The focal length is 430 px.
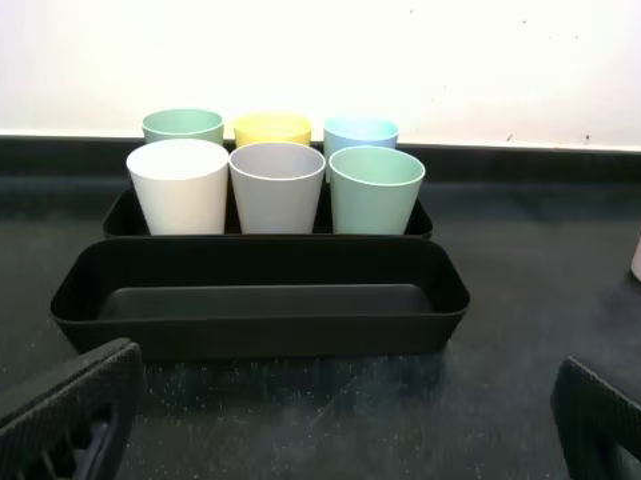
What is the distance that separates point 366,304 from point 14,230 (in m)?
0.323

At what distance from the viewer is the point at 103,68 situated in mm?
423

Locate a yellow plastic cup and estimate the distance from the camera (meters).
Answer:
(271, 130), 0.416 meters

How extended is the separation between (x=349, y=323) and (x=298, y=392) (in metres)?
0.051

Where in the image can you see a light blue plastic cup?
[359,131]

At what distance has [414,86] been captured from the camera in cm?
46.5

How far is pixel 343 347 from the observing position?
10.88 inches

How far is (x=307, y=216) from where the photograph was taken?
0.351 meters

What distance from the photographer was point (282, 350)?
0.898 feet

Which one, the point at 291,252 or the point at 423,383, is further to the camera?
the point at 291,252

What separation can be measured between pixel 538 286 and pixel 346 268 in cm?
16.7

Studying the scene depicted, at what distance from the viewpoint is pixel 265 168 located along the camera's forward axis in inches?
15.10

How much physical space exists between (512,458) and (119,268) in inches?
11.12

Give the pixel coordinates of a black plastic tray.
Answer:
(258,332)

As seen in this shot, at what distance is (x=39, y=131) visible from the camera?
458 mm

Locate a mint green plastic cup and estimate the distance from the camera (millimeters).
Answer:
(377, 190), 322 millimeters

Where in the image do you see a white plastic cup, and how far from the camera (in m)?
(179, 187), 0.314 m

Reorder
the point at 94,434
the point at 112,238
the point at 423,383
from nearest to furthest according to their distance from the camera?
the point at 94,434 < the point at 423,383 < the point at 112,238

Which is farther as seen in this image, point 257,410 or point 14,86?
point 14,86

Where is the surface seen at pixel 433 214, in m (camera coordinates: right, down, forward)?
(0.118, -0.027, 0.450)

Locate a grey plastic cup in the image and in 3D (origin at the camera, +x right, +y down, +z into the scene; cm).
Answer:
(278,187), at (-3.1, -3.9, 32.2)

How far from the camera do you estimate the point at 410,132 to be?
494mm

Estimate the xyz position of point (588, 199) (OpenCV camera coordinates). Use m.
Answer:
(0.321, -0.049, 0.510)
